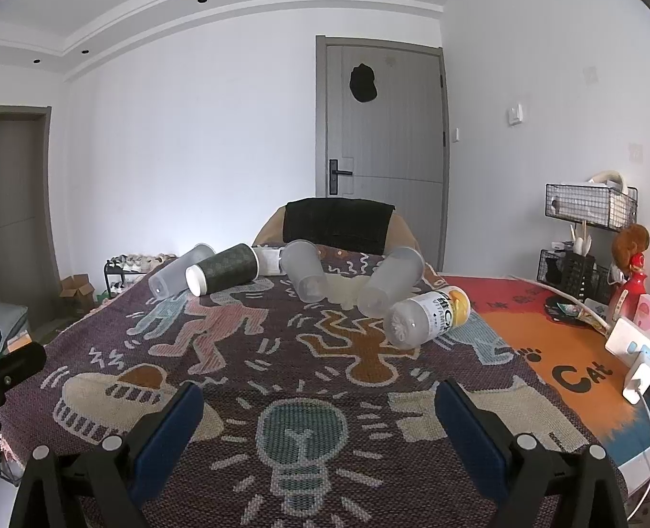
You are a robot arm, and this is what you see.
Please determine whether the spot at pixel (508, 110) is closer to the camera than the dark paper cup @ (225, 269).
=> no
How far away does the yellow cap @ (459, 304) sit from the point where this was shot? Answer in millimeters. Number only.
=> 377
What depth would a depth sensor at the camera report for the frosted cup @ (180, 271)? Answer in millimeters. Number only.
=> 541
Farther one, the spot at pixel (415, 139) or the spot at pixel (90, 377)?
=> spot at pixel (415, 139)
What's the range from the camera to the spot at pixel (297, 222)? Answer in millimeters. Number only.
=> 868
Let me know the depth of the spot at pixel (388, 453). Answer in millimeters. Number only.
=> 196
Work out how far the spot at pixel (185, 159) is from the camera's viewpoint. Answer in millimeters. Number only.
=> 1840
